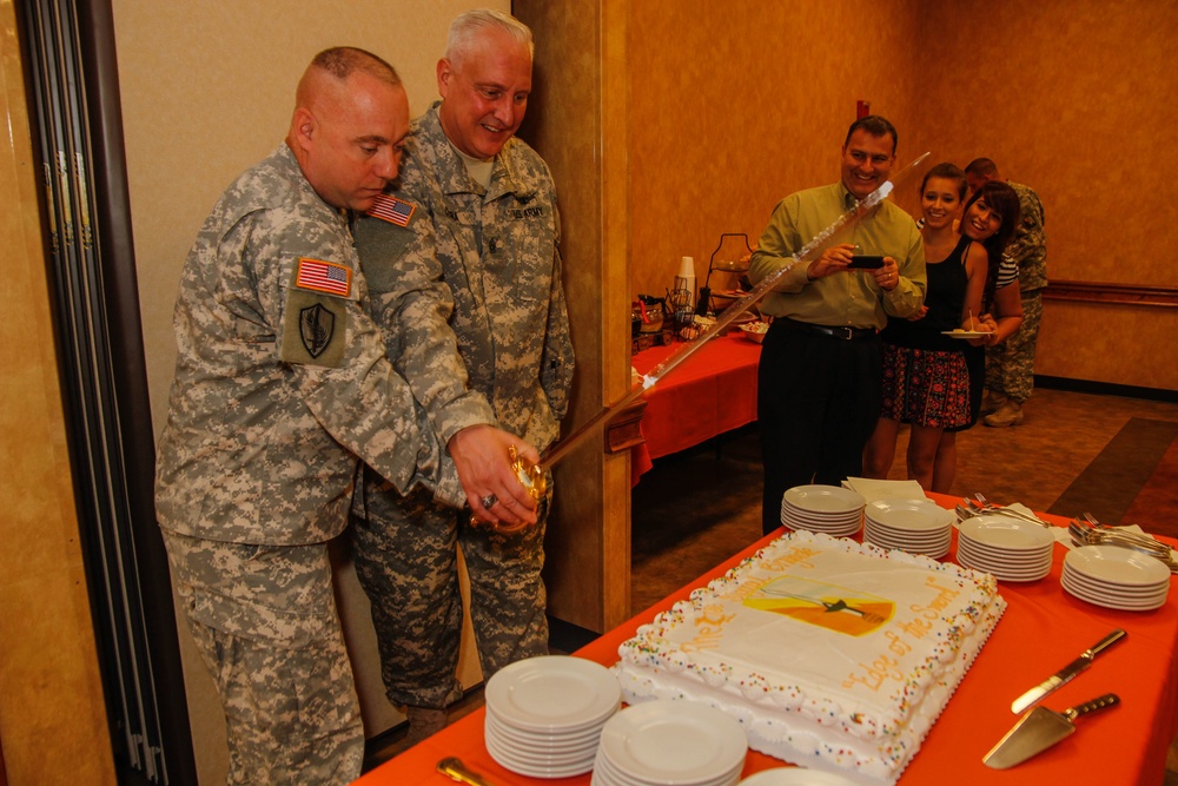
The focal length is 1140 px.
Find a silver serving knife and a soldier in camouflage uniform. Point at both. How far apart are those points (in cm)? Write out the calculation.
Silver serving knife: at (1041, 732), depth ≈ 165.4 cm
Soldier in camouflage uniform: at (496, 358), depth ≈ 248.4 cm
Offset across the image ≈ 103.0 cm
Depth offset = 248.4 − 165.4 = 83.0 cm
Total distance = √(offset across the image² + depth offset²) = √(103.0² + 83.0²) = 132.3 cm
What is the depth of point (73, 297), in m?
2.197
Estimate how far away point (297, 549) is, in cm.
209.8
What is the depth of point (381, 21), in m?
2.559
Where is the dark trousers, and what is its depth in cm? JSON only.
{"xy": [813, 409], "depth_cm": 338.4}
